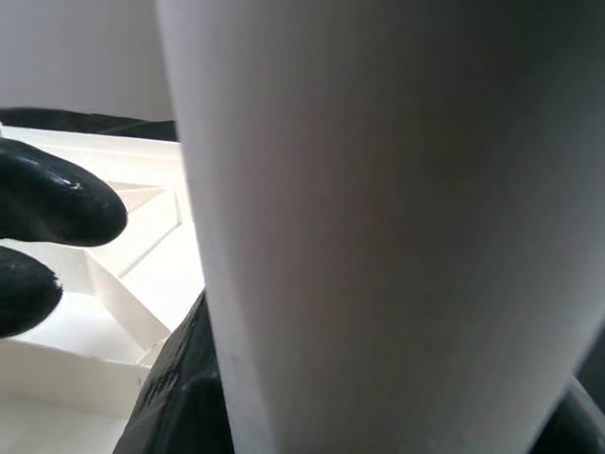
> Could you estimate how far the point at (372, 25) is from the camera? Tell me briefly.
Depth: 4.3 centimeters.
> whats closer to the camera the point at (257, 189) or the point at (41, 318)
Tell me briefly.
It looks like the point at (257, 189) is nearer.
> Find the depth of the point at (504, 386). Tell me briefly.
About 6.2 centimeters from the camera.
> Let me know the depth of the point at (456, 287). Tell me briefly.
Depth: 5.4 centimeters.
